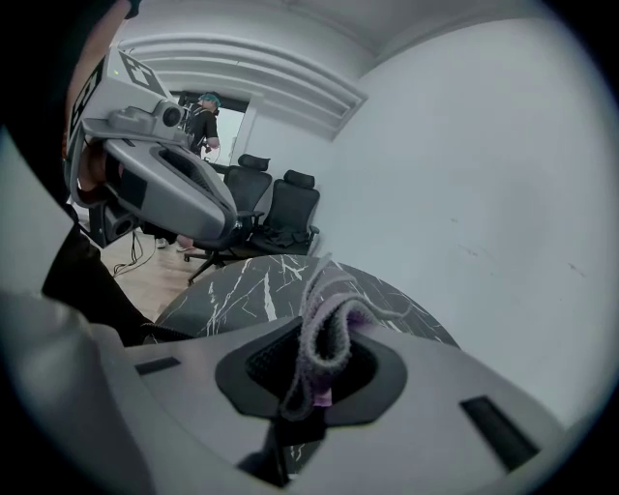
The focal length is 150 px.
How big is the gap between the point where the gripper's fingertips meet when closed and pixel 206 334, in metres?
0.212

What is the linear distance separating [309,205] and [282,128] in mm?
941

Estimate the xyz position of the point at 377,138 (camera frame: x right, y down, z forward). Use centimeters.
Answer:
(48.7, -79.8, 89.2)

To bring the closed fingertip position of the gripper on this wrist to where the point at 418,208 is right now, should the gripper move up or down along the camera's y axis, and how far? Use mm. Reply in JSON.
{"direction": "up", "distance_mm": 234}

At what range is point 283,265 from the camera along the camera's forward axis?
1.546 ft

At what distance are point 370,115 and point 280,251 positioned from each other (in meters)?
1.420

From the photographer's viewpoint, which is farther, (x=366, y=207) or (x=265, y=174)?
(x=265, y=174)

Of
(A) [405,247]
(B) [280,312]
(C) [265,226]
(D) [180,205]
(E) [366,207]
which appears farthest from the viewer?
(C) [265,226]

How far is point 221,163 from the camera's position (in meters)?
1.469

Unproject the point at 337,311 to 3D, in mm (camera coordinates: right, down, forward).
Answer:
(15, 40, 84)

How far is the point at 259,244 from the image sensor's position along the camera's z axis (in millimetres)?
1139

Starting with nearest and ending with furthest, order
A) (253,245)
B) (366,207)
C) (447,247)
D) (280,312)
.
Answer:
(280,312)
(447,247)
(366,207)
(253,245)

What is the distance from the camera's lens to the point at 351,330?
75mm

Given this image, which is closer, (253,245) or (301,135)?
(253,245)

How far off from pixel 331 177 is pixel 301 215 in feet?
1.698

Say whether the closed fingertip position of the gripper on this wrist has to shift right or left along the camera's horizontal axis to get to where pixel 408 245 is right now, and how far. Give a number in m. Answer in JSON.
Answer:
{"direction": "right", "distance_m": 0.471}

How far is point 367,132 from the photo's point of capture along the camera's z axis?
100.6 cm

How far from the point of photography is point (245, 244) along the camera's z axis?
1.166m

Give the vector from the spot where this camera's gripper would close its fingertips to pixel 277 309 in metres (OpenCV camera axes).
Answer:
(-0.070, 0.088, 0.193)

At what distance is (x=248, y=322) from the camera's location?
247 mm

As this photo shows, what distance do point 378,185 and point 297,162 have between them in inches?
41.21

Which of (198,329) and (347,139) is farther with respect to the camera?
(347,139)

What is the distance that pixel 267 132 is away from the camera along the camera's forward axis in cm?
133.0

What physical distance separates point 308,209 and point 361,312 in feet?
4.979

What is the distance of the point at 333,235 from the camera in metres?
1.247

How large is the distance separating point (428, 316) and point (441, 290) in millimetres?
116

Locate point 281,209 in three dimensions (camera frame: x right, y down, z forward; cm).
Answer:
(-31.4, -37.7, 147.0)
